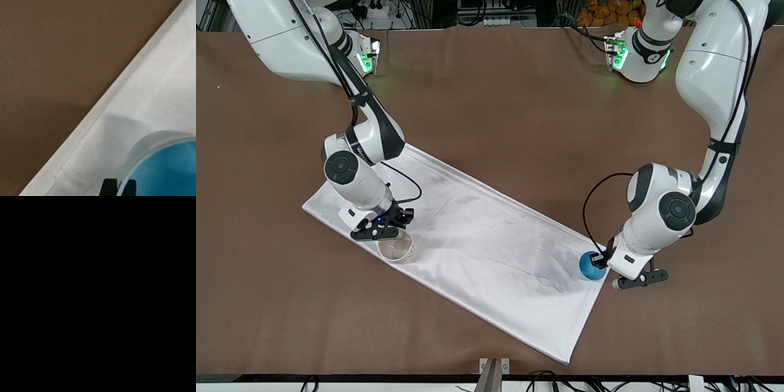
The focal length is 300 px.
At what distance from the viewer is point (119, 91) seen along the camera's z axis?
243 millimetres

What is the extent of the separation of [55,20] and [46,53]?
2.8 cm

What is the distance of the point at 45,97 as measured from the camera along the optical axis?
24.6 cm

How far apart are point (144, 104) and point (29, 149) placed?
0.330ft

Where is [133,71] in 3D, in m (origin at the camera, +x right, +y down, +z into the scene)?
(0.029, -0.022, 0.244)

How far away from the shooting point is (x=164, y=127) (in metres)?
0.244

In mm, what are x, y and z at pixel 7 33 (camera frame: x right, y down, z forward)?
(-71, -51, 244)

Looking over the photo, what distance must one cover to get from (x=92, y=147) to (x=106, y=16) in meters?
0.108

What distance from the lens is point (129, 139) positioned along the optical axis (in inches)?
9.61

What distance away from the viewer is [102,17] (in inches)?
9.56

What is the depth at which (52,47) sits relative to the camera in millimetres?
244

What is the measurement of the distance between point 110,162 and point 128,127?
3.2 centimetres

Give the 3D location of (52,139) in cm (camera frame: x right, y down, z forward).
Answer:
(-3.6, 3.3, 24.8)

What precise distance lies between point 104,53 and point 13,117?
8.9 cm

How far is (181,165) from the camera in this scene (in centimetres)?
21.0

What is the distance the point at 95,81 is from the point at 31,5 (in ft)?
0.258

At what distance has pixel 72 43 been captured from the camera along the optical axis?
24.4 centimetres

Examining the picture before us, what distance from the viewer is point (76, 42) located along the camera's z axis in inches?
9.60
